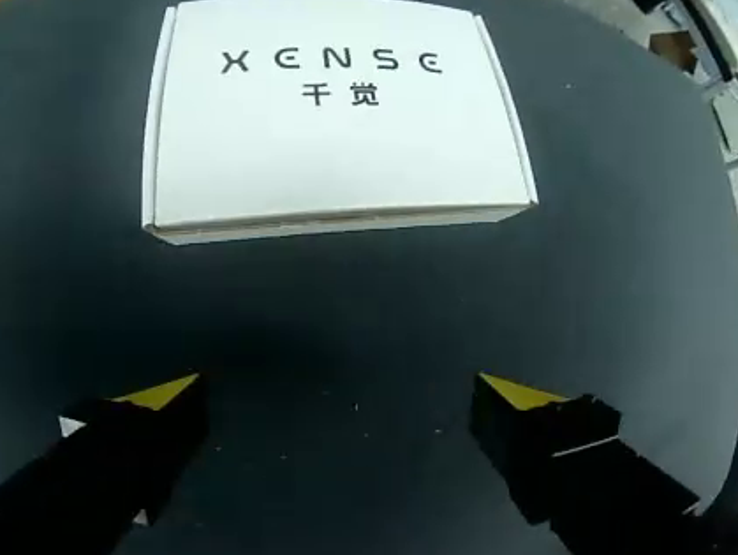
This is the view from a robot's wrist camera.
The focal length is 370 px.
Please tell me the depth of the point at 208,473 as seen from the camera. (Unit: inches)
6.9
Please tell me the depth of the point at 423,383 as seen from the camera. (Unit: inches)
8.3
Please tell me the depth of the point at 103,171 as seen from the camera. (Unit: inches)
6.9
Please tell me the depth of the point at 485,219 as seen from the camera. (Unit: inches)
8.7
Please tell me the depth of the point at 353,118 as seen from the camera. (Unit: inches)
7.0
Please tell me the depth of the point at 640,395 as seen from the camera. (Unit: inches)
10.1
